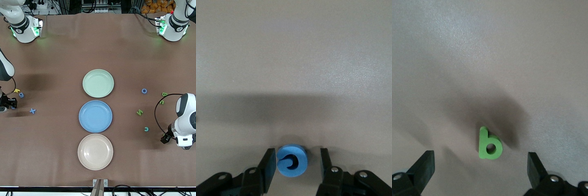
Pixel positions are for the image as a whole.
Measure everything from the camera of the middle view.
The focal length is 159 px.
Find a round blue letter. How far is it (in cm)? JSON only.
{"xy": [292, 160], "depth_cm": 15.5}
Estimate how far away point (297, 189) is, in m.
0.163
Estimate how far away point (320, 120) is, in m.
0.158
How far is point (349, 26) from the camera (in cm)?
15.2
